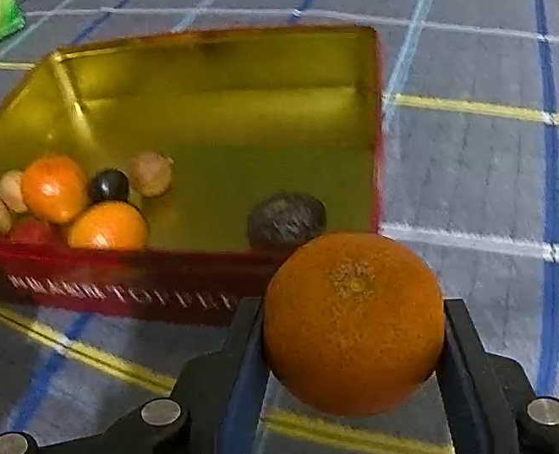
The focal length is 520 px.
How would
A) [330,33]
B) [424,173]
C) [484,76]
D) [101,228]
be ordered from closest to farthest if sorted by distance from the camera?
[101,228] < [424,173] < [330,33] < [484,76]

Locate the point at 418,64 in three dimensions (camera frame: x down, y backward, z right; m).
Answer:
(-0.115, -0.347, 0.097)

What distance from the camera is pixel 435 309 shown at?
10.3cm

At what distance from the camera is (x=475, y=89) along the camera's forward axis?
0.32 metres

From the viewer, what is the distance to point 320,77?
327 mm

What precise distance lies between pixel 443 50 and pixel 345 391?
0.32m

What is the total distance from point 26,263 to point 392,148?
206 millimetres

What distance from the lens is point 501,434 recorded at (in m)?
0.07

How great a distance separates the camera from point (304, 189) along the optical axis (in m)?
0.28

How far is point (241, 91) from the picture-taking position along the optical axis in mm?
344

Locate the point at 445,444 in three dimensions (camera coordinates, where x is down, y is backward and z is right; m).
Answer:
(0.083, -0.178, 0.060)

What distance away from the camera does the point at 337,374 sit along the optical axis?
3.89 inches

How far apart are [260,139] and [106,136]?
0.11m

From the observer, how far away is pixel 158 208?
0.935 ft

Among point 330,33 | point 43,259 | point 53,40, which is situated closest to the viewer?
point 43,259

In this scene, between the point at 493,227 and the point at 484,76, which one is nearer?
the point at 493,227

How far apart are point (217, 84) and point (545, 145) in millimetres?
216

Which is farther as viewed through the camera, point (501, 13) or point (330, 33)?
point (501, 13)

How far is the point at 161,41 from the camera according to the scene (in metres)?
0.33

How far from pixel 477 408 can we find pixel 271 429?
130 mm

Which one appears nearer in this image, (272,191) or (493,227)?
(493,227)

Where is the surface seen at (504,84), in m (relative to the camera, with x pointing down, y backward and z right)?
(-0.096, -0.319, 0.151)

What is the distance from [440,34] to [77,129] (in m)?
0.28
